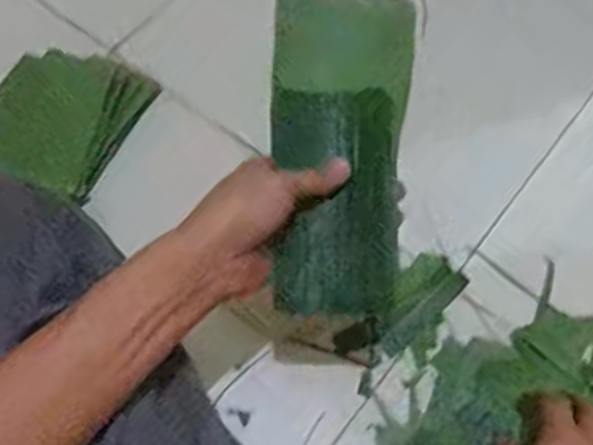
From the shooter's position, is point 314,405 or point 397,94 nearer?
point 397,94

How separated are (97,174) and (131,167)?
0.030 meters

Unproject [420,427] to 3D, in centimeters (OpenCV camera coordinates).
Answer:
(9.6, 15.8, 58.6)

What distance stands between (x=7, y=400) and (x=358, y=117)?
270 millimetres

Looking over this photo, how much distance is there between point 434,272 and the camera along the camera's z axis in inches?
25.29

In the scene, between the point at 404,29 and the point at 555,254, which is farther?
the point at 555,254

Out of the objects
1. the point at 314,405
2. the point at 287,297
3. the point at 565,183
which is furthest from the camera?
the point at 565,183

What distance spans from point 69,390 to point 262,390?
0.220m

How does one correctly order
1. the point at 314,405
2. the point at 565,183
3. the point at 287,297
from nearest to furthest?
1. the point at 287,297
2. the point at 314,405
3. the point at 565,183

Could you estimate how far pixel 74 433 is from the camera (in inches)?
16.18

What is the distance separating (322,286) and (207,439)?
0.123 meters

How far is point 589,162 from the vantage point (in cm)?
69.6

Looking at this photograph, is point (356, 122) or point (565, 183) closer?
point (356, 122)

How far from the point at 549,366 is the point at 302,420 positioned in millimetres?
199

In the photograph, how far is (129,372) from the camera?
1.408 ft

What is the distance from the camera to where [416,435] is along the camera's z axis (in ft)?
1.913

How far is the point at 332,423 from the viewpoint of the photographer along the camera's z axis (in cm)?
59.3

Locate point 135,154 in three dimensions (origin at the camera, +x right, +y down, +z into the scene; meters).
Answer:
(-0.141, -0.059, 0.691)

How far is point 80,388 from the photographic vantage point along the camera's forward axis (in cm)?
41.2

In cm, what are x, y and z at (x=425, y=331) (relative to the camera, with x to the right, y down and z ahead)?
(10.5, 8.9, 61.9)

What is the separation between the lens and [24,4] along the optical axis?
771mm

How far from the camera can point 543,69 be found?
73.4cm

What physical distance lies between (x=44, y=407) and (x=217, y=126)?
0.355 m
